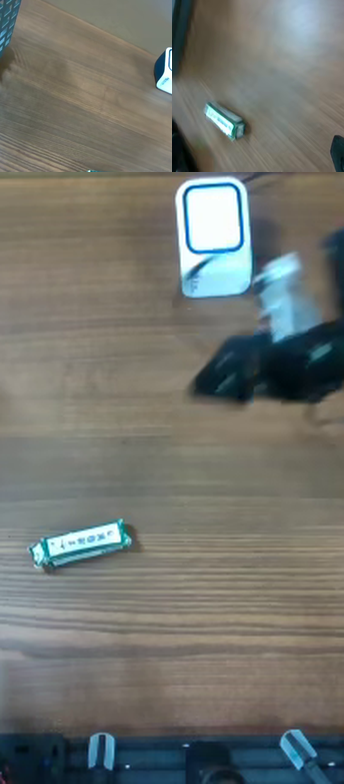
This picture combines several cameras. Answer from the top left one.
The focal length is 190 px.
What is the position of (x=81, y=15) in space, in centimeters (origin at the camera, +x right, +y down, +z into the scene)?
(-1.7, -25.2, 67.8)

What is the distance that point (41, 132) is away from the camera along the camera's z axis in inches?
13.68

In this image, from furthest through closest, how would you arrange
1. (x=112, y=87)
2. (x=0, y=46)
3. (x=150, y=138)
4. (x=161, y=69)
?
(x=161, y=69), (x=112, y=87), (x=150, y=138), (x=0, y=46)

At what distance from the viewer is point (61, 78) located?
0.46 m

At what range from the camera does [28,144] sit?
1.066 ft

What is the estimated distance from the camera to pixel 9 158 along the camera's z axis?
0.30 meters

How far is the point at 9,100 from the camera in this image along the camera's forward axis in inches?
14.34

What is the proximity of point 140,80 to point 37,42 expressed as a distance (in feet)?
1.05

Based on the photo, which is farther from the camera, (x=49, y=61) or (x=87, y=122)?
(x=49, y=61)

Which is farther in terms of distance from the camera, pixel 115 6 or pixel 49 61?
pixel 115 6

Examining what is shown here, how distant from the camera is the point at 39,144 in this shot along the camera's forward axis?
33.1cm

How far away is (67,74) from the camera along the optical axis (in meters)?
0.47

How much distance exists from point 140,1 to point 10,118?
525mm

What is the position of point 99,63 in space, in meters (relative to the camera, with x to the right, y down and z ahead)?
(0.039, -0.064, 0.554)

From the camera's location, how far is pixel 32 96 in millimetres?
390

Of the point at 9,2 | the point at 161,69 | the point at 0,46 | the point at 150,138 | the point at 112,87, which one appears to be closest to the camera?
the point at 9,2

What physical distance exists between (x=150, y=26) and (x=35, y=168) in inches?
22.60

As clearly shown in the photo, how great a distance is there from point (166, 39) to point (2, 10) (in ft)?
1.85

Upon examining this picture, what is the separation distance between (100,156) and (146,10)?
0.49 m

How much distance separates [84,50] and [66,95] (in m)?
0.20

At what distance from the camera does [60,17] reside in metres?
0.64

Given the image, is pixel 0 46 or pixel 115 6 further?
pixel 115 6

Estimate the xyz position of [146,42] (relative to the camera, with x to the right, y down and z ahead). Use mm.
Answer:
(221, -161, 697)
